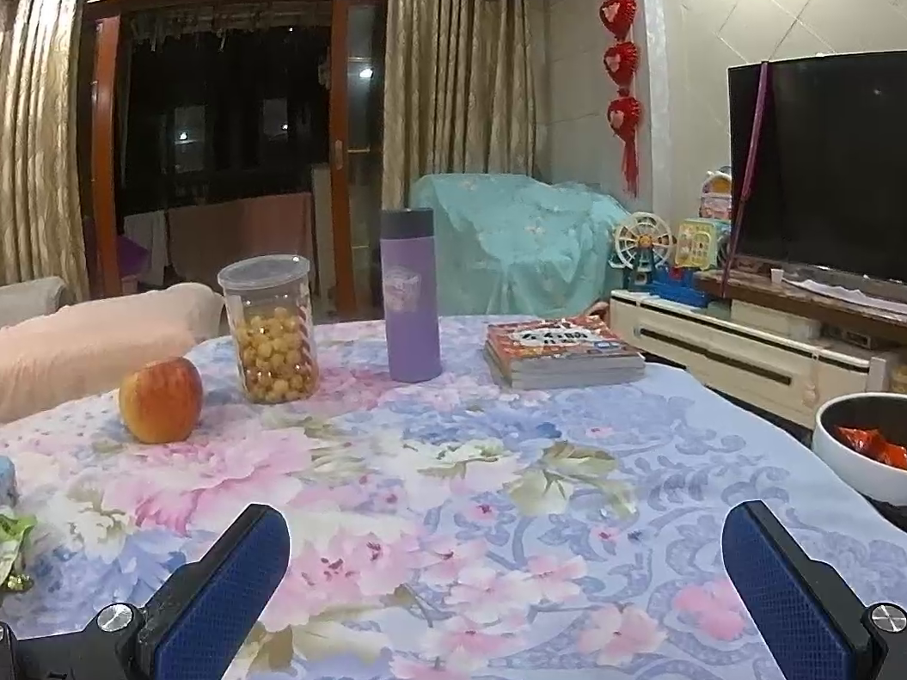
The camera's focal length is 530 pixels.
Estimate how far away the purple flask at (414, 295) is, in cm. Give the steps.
Physical span ≈ 6.0 cm
Edges: (382, 297), (436, 294)
Span in pixels = √((436 − 382)² + (297 − 294)²) = 54 px
Depth = focal length × physical span / span in pixels = 530 × 6.0 / 54 = 58.9 cm
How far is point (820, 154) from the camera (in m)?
1.342
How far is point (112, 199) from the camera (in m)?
2.121
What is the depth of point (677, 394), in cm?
54.0
